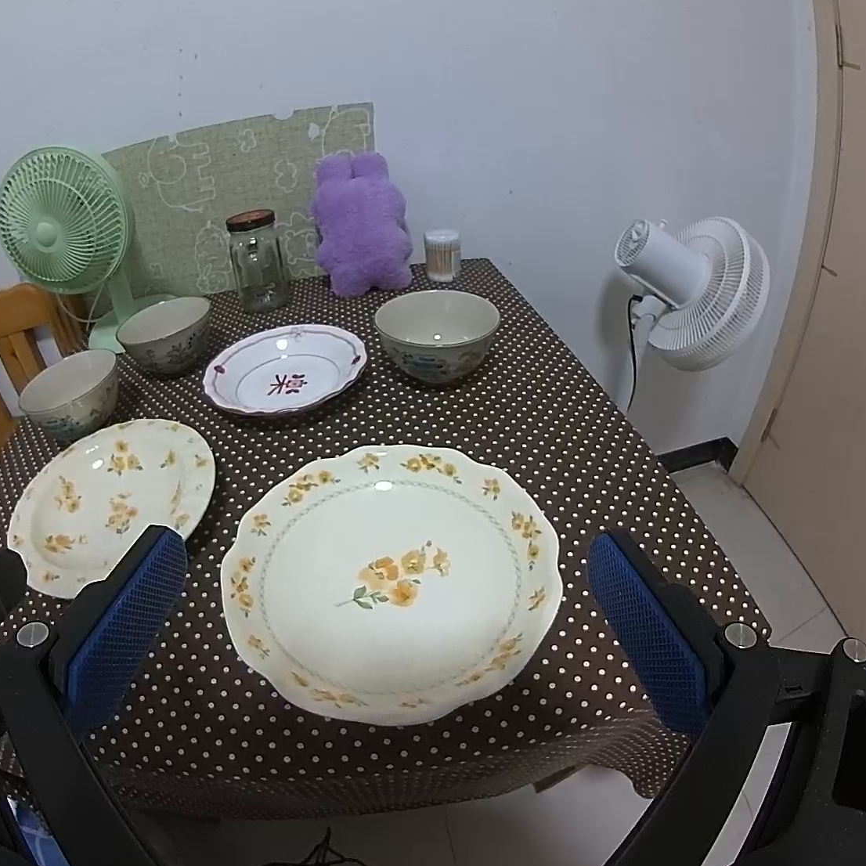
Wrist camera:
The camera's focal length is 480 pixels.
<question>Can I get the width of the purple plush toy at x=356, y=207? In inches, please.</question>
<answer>5.0</answer>
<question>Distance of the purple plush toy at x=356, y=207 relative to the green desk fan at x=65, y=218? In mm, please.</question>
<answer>400</answer>
